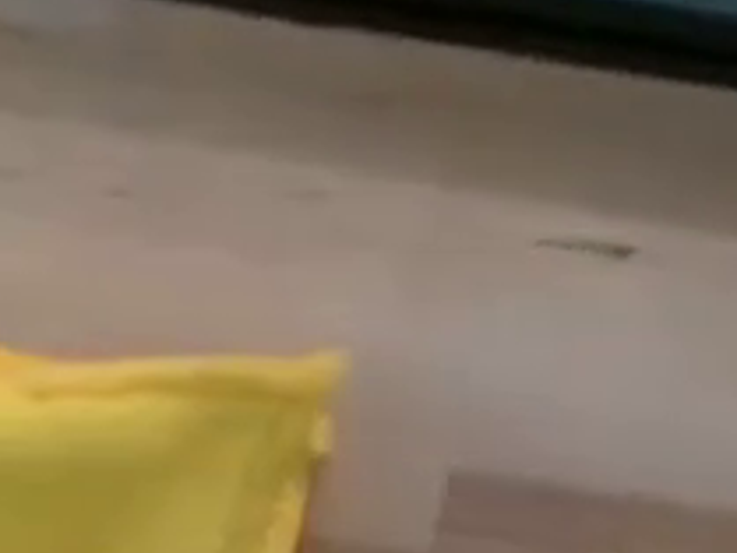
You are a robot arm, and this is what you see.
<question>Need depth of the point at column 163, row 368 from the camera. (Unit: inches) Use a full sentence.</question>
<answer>The z-distance from the camera to the point at column 163, row 368 is 7.0 in.</answer>
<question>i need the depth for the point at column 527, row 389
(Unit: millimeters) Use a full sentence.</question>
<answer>The estimated depth of the point at column 527, row 389 from the camera is 183 mm.</answer>
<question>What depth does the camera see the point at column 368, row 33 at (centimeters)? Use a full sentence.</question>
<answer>In this image, the depth of the point at column 368, row 33 is roughly 20.2 cm.</answer>
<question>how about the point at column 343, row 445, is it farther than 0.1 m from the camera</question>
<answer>yep</answer>
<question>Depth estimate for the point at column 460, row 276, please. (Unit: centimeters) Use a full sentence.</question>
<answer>From the viewpoint of this photo, the point at column 460, row 276 is 18.8 cm away.</answer>
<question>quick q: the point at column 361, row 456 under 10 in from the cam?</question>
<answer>yep</answer>
